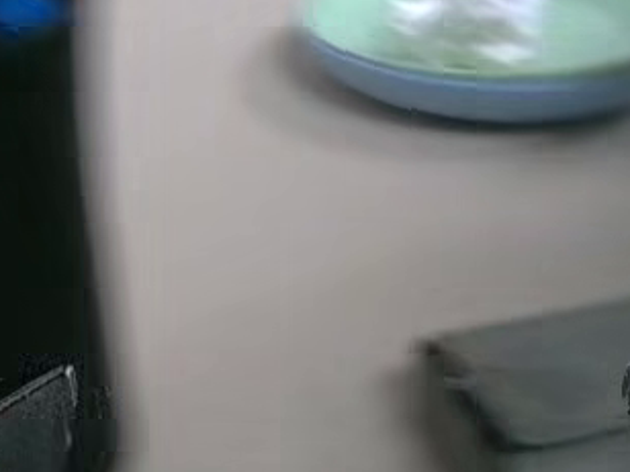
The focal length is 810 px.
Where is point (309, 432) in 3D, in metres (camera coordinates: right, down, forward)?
(-0.001, 0.046, 0.185)

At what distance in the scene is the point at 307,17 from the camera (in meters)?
0.363

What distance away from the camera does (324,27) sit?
1.216 feet

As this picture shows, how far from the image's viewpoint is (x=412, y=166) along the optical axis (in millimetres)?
307

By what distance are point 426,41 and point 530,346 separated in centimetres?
19.4

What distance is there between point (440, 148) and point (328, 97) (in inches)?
2.53

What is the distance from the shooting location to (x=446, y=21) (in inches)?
13.29

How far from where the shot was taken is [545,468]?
0.497 ft

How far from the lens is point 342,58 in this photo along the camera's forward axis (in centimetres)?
33.5

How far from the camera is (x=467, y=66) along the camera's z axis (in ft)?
1.119

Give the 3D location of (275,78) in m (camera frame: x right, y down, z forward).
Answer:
(-0.019, -0.071, 0.376)

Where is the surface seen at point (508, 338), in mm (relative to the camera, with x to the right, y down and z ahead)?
(44, 24, 186)

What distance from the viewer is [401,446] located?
182 mm

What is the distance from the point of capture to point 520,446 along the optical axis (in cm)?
15.4
